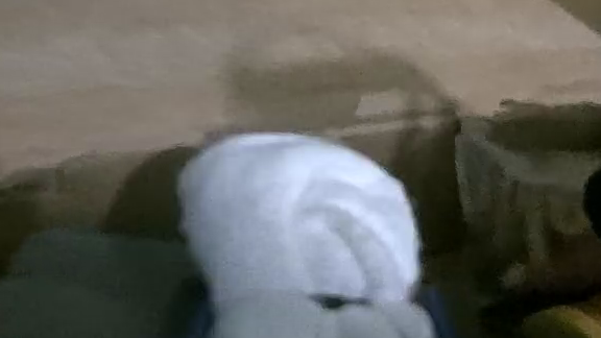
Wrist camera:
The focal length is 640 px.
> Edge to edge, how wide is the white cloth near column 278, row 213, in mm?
46 mm.
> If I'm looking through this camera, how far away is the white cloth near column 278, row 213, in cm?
12.0 cm.
